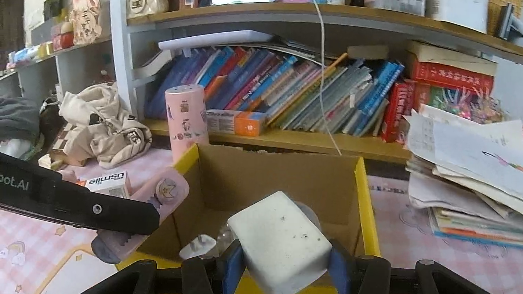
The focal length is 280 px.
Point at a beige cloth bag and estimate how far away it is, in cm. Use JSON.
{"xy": [105, 126], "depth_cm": 56.5}
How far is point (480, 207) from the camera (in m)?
0.348
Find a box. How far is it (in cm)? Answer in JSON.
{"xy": [369, 225], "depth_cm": 24.6}
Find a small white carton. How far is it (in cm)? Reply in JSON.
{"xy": [108, 183], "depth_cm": 43.0}
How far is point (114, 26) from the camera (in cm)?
49.7
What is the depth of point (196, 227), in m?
0.404
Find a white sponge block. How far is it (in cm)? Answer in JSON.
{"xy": [281, 240], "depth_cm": 13.5}
